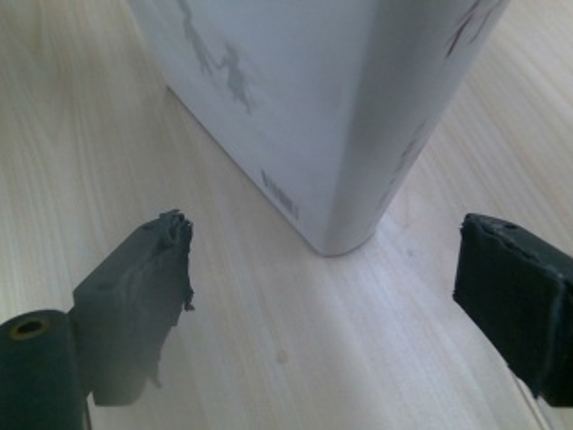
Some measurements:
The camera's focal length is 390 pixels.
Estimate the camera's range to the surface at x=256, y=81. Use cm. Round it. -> 13 centimetres
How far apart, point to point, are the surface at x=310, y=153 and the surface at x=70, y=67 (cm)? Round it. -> 20 centimetres
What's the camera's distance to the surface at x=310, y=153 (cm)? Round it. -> 13 centimetres
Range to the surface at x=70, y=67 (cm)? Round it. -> 25 centimetres
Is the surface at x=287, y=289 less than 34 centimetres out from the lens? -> yep
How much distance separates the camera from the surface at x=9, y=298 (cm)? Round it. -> 20 centimetres
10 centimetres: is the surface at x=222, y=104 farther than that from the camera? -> yep
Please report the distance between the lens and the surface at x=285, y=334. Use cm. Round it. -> 19 centimetres
